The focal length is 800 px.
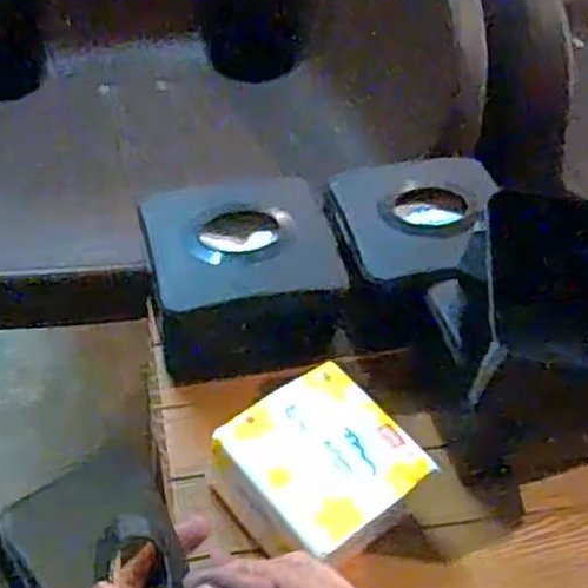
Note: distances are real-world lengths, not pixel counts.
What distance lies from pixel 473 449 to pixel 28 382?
885 mm

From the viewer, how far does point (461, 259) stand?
53.1 centimetres

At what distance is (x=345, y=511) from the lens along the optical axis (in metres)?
0.442

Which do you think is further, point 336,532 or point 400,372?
point 400,372

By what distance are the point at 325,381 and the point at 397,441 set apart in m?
0.058

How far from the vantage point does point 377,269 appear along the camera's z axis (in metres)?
0.547

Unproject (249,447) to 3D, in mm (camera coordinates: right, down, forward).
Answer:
(-26, 90, 462)

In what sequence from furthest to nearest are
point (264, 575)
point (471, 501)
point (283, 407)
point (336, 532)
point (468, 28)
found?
point (468, 28), point (471, 501), point (283, 407), point (336, 532), point (264, 575)

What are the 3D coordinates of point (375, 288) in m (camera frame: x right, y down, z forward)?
(0.055, -0.004, 0.546)

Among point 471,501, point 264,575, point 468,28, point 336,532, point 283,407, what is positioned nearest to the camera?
point 264,575

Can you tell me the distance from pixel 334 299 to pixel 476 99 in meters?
0.256

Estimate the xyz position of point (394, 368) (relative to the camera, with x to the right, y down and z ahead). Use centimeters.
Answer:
(6.9, 5.1, 55.0)

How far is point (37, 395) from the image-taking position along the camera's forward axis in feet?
4.097

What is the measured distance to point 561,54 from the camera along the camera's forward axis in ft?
2.285

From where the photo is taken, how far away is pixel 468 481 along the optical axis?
0.543 metres

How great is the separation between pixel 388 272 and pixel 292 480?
0.543 feet

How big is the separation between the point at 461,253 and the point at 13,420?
2.969 ft

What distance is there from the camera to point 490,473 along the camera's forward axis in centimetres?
54.3

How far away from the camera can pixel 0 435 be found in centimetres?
120.4

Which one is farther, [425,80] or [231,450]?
[425,80]

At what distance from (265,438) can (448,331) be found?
152 millimetres

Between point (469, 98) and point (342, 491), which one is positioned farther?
point (469, 98)

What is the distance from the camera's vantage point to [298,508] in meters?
0.441
